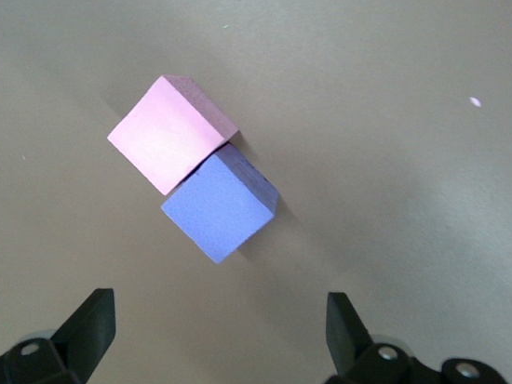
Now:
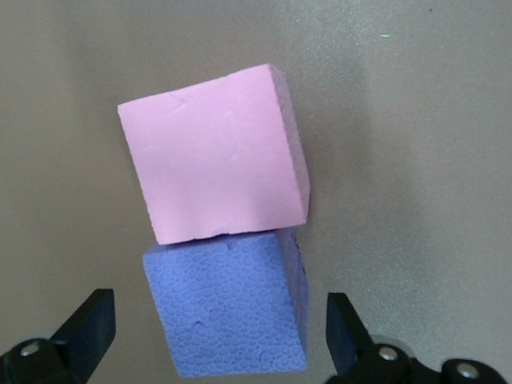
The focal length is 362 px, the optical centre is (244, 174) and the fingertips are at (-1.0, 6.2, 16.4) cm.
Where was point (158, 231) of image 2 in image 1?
[160, 188]
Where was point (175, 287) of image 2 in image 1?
[185, 212]
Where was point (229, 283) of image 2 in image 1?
[208, 192]
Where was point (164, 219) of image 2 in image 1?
[160, 180]
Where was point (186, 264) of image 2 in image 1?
[183, 196]
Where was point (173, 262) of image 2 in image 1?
[176, 199]
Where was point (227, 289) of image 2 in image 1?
[209, 196]
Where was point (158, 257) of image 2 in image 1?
[168, 201]
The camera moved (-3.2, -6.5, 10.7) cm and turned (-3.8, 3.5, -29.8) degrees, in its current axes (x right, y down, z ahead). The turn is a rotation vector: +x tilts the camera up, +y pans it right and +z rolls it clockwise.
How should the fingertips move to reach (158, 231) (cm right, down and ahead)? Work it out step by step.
Same point in image 1: (160, 188)
Lens distortion: small
Corrected for the turn = (160, 188) rotated by (3.8, -3.5, 29.8) degrees = (147, 115)
Parallax in y = 115 - 231 = -116 px
Pixels from centre = 115 - 174 = -59 px
Depth = (focal length × move down - pixels from centre × move ahead) / parallax = (362 × (-6.5) - (-59) × 10.7) / (-116) = (-2353 - (-631.3)) / (-116) = -1721.7 / (-116) = 14.8 cm
Right of the camera = (x - centre x) × depth / focal length = (158 - 244) × 14.8 / 362 = -3.5 cm
Down from the camera = (y - centre y) × depth / focal length = (231 - 174) × 14.8 / 362 = 2.3 cm
From the fingertips = (right, down, depth) - fingertips = (-3.5, 2.3, 14.8) - (-1.0, 6.2, 16.4) = (-2.5, -3.9, -1.6) cm
If I closed now, would that point be between the fingertips? no
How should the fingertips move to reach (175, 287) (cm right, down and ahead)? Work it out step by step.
Same point in image 1: (185, 212)
Lens distortion: small
Corrected for the turn = (185, 212) rotated by (3.8, -3.5, 29.8) degrees = (158, 149)
Parallax in y = 149 - 287 = -138 px
Pixels from centre = 149 - 174 = -25 px
Depth = (focal length × move down - pixels from centre × move ahead) / parallax = (362 × (-6.5) - (-25) × 10.7) / (-138) = (-2353 - (-267.5)) / (-138) = -2085.5 / (-138) = 15.1 cm
Right of the camera = (x - centre x) × depth / focal length = (175 - 244) × 15.1 / 362 = -2.9 cm
Down from the camera = (y - centre y) × depth / focal length = (287 - 174) × 15.1 / 362 = 4.7 cm
From the fingertips = (right, down, depth) - fingertips = (-2.9, 4.7, 15.1) - (-1.0, 6.2, 16.4) = (-1.9, -1.5, -1.3) cm
If I closed now, would that point be between the fingertips? maybe
